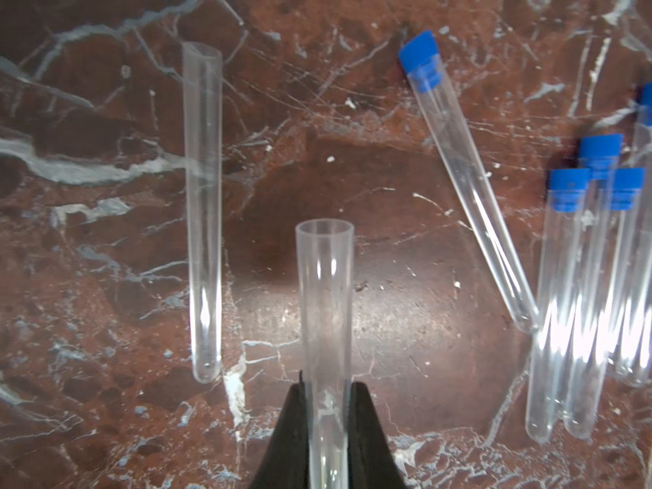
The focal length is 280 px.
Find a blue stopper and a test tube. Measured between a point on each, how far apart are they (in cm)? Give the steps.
Blue stopper: pixel (601, 148), depth ~ 13.6 cm
Test tube: pixel (419, 55), depth ~ 11.9 cm
Gap across the image ~ 10.1 cm
Depth gap = 13.6 - 11.9 = 1.7 cm
Straight-line distance = sqrt(gap across the image**2 + depth gap**2) = sqrt(10.1**2 + 1.7**2) = 10.2 cm
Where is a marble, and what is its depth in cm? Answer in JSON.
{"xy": [74, 403], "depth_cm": 15.1}
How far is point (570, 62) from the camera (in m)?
0.138
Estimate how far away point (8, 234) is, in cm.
13.0
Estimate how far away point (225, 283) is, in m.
0.145
